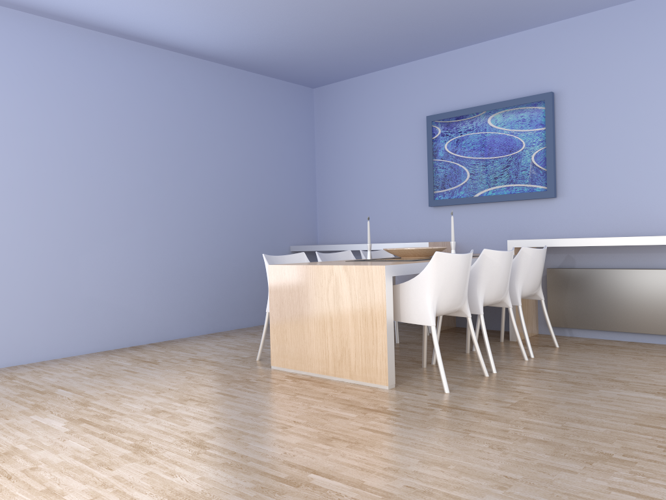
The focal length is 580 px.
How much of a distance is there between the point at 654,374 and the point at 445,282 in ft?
4.70

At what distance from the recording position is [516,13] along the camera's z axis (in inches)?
186

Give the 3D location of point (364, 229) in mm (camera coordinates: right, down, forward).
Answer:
(350, -227, 6396)

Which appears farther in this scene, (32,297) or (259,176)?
(259,176)

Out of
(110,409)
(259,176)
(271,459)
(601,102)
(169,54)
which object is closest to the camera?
(271,459)

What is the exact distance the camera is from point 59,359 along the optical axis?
180 inches

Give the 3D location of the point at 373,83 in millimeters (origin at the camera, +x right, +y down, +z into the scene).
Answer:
(441, -1810, 6260)

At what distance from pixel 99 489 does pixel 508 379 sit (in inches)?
93.9

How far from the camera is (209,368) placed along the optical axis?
4.07 m

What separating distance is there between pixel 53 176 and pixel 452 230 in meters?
3.14

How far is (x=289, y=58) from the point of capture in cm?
573

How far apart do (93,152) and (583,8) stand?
4.19 metres

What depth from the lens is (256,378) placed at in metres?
3.71

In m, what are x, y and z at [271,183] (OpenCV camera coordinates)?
(-0.67, -0.73, 6.32)

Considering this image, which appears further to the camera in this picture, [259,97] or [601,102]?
[259,97]

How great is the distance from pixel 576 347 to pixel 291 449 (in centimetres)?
288

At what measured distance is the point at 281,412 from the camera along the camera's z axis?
2.94m

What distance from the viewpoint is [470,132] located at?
17.8 ft

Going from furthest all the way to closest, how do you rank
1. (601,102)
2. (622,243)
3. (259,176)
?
(259,176) → (601,102) → (622,243)

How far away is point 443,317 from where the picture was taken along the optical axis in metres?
5.50

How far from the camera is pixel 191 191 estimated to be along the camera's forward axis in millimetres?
5550

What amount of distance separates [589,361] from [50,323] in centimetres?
403

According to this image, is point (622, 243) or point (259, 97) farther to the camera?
point (259, 97)
